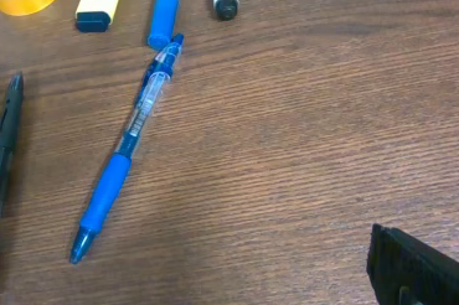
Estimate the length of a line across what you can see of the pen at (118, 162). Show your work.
True span ≈ 14.3 cm
Opposite edges: (73, 263), (176, 35)
Span in pixels = √((176 − 73)² + (263 − 35)²) = 250 px
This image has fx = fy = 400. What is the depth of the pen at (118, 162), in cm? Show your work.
Distance = focal length × true span / span in pixels = 400 × 14.3 / 250 = 22.9 cm
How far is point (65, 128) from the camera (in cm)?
23.8
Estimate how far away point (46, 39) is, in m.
0.283
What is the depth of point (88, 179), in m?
0.218
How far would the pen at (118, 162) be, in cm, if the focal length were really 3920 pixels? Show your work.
Distance = focal length × true span / span in pixels = 3920 × 14.3 / 250 = 224.2 cm
